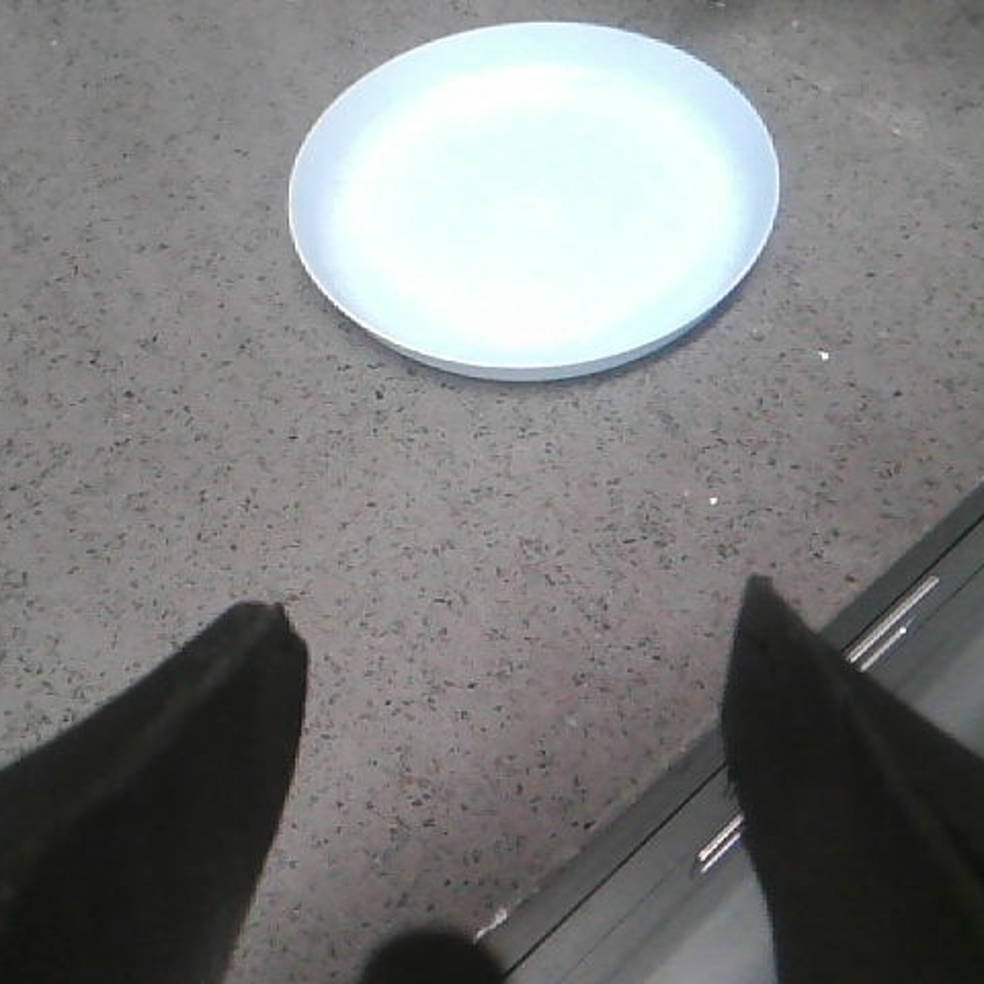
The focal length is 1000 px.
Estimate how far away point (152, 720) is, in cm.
8.5
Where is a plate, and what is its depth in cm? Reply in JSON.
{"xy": [527, 199], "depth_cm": 39.4}
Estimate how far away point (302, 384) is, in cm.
35.7
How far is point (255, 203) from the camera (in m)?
0.409
